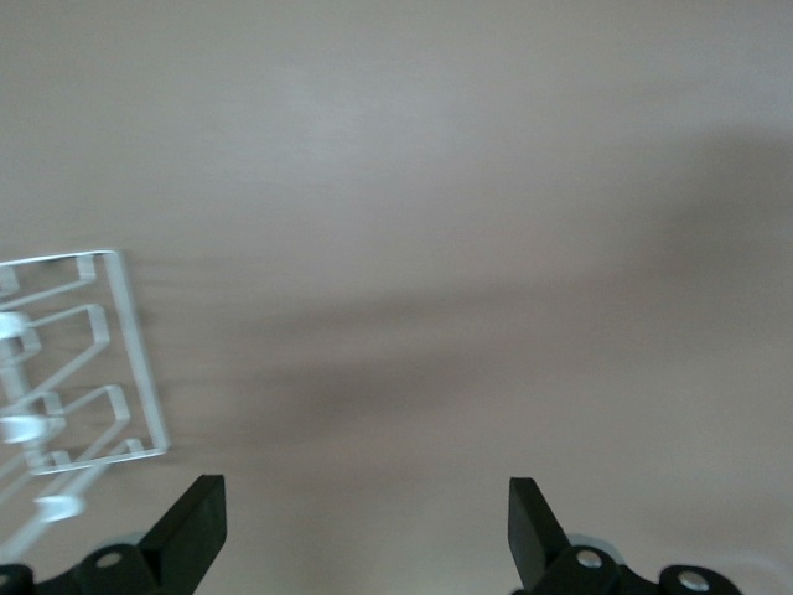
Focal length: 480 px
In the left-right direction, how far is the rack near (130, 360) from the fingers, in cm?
27.7 cm left

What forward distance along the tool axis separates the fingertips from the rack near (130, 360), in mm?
340 mm

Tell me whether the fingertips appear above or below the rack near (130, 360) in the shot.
below

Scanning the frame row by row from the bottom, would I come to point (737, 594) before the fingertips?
yes

